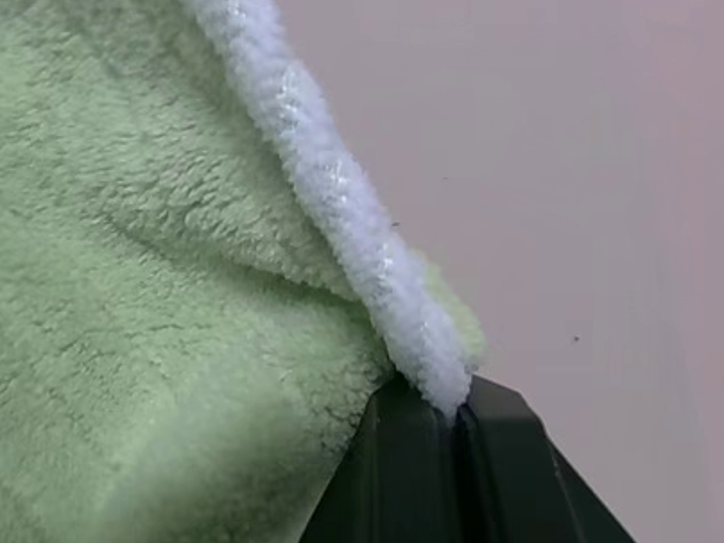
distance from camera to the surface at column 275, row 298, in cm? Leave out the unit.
9.0
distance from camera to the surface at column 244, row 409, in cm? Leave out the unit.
8.4
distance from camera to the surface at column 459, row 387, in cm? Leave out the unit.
7.6
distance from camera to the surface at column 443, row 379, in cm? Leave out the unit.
7.6
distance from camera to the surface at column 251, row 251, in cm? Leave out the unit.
8.9
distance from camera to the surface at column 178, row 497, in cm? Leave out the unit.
8.1
